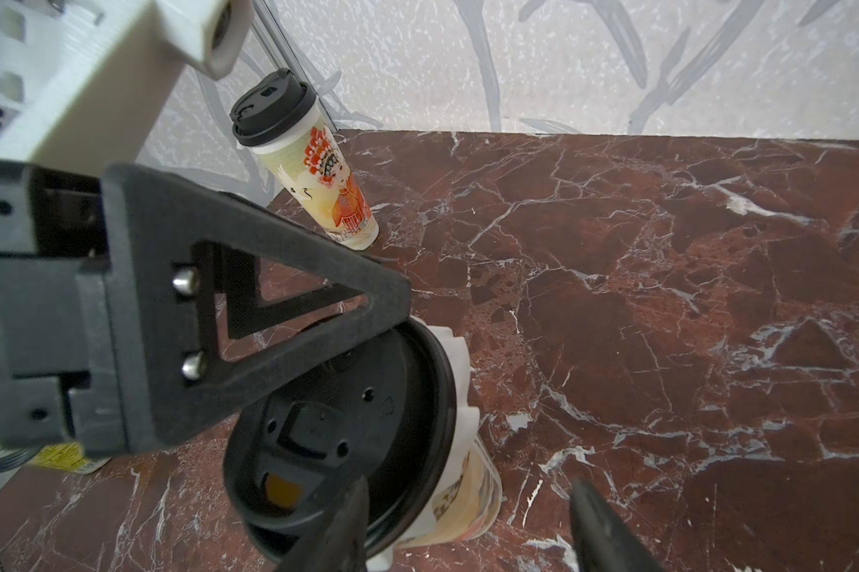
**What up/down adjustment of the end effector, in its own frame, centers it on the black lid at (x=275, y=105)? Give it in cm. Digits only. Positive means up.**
10.1

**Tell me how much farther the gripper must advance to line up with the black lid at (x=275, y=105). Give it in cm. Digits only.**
29.7

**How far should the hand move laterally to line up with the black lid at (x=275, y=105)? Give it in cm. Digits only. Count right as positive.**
-18.3

